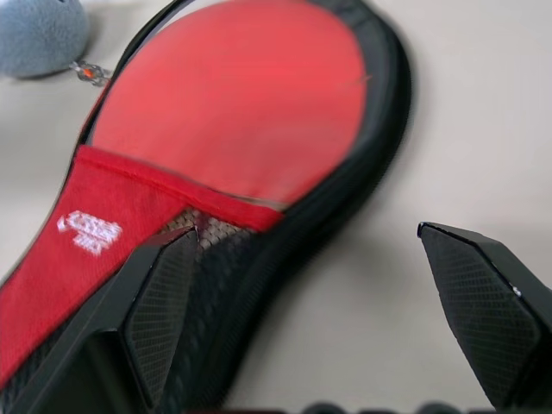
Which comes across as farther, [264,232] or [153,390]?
[264,232]

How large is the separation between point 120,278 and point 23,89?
0.29 metres

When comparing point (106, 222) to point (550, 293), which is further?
point (106, 222)

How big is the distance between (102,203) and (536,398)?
17.8cm

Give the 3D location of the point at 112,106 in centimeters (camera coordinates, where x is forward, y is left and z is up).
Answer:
(21.3, 10.0, 6.3)

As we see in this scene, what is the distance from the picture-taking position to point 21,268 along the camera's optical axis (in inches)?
6.59

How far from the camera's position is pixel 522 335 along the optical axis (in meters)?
0.06

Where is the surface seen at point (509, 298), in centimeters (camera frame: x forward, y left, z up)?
(6.4, -4.6, -1.8)

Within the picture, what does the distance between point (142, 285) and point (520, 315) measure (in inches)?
2.80

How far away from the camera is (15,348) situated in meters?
0.15

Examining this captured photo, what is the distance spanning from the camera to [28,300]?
0.16 meters

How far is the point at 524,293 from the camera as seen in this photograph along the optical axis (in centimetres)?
6.3

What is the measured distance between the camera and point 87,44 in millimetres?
283

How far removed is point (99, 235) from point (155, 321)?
0.11 m

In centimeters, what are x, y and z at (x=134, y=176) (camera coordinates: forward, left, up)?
(17.2, 6.9, 1.6)

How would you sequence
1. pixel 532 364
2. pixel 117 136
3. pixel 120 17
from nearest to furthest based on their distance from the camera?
pixel 532 364
pixel 117 136
pixel 120 17

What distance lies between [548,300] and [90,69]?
1.017ft

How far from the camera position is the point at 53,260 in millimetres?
164

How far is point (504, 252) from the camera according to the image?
0.243 ft

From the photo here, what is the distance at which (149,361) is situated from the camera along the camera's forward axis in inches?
2.62

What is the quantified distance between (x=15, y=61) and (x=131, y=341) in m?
0.32

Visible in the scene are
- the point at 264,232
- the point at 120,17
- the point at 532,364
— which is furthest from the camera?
the point at 120,17

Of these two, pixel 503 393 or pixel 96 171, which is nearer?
pixel 503 393
